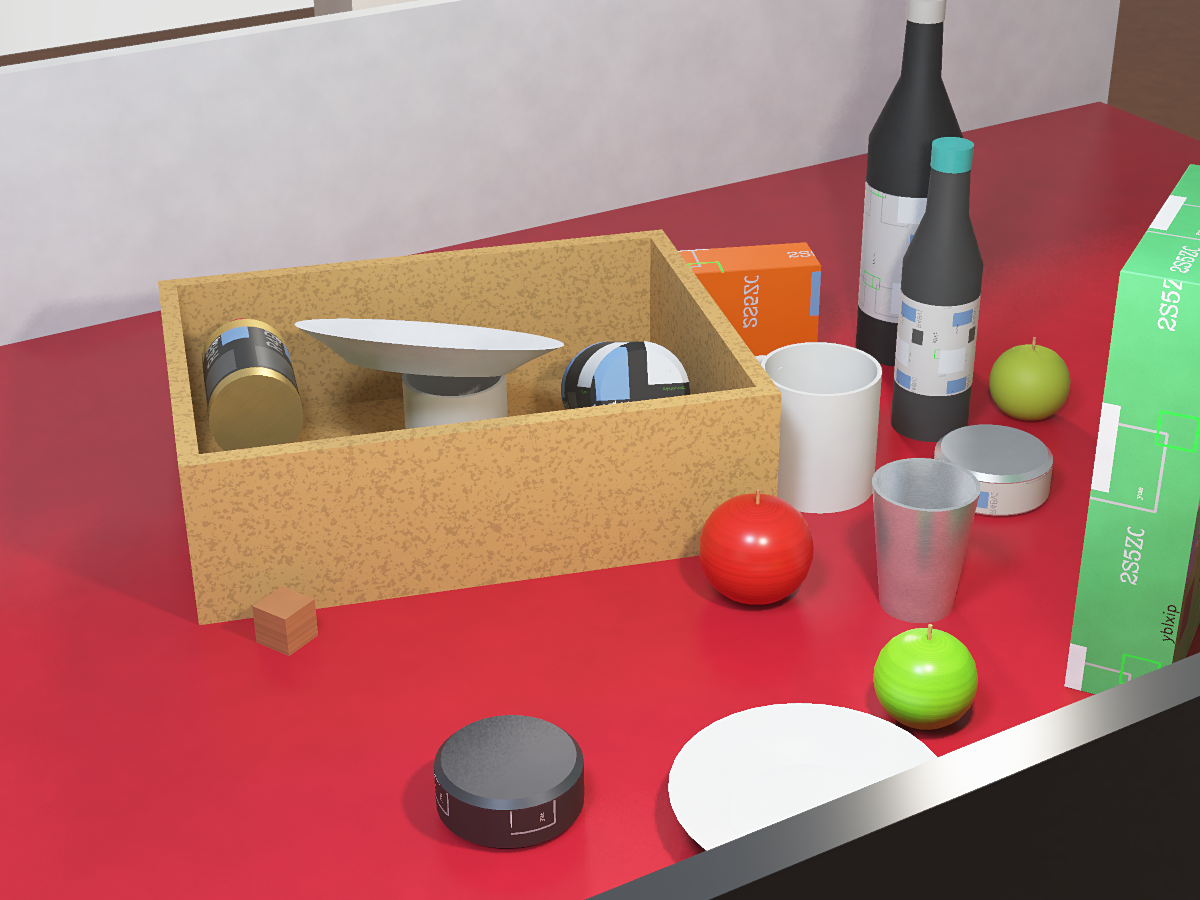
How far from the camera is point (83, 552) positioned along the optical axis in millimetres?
1341

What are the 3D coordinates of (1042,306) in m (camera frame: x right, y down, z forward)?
(0.393, -0.127, 1.692)

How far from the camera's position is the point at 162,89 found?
1614mm

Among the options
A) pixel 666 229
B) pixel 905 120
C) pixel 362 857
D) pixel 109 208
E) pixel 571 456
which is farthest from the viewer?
pixel 666 229

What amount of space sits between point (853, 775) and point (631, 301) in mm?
551

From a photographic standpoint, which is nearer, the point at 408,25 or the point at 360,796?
the point at 360,796

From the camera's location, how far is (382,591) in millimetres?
1283

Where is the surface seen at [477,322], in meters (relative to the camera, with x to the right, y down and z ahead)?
(-0.098, -0.102, 1.525)

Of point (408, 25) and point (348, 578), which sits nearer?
point (348, 578)

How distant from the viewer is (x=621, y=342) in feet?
4.578

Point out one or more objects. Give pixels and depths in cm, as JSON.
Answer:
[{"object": "mug", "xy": [825, 424], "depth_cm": 134.6}]

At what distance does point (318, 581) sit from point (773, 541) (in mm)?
302

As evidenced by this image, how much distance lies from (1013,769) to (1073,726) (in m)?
0.036

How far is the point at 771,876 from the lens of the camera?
0.615 m

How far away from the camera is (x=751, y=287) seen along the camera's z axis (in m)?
1.557

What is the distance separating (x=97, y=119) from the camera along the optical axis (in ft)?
5.239

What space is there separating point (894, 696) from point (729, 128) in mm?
930

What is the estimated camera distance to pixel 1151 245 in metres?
1.087
